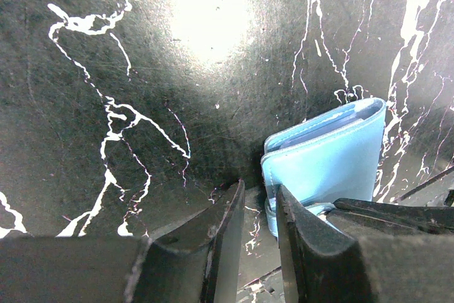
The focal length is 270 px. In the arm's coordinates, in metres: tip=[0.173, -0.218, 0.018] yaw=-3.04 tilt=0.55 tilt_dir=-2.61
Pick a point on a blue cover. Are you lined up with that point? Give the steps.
Blue cover: pixel (320, 159)
Spot straight below the gripper: (254, 181)
Gap right in the image ≈ 0.030 m
Gap up in the image ≈ 0.016 m
Image right, in the arm's axes = (cos(yaw), sin(yaw)) = (cos(-3.04), sin(-3.04)) = (-0.995, -0.101)
Image up, in the arm's axes = (-sin(yaw), cos(yaw)) = (0.101, -0.995)
Move = gap right × image right + gap up × image up = 0.030 × (-0.995, -0.101) + 0.016 × (0.101, -0.995) = (-0.028, -0.019) m
Goal = tip + move = (0.173, -0.218) + (-0.028, -0.019) = (0.145, -0.237) m
Length of the move = √((-0.028)² + (-0.019)²) = 0.034 m
Lined up (within 0.02 m)? 0.034 ≥ 0.02, so no
